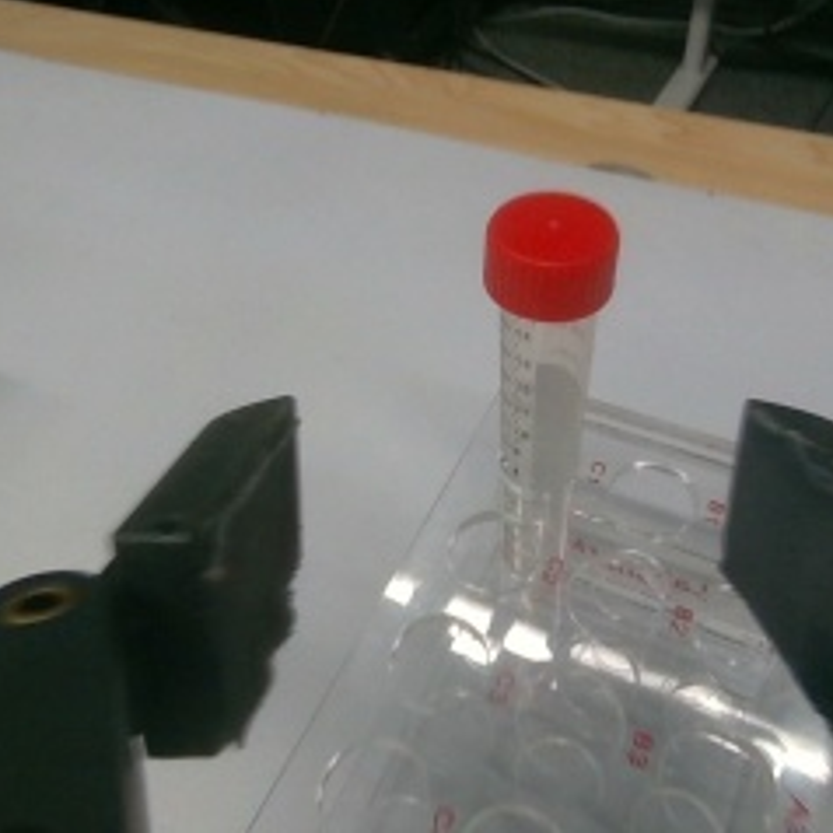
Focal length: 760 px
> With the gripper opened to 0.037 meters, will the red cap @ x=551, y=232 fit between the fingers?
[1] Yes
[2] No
1
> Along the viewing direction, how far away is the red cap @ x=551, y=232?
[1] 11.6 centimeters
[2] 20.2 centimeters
1
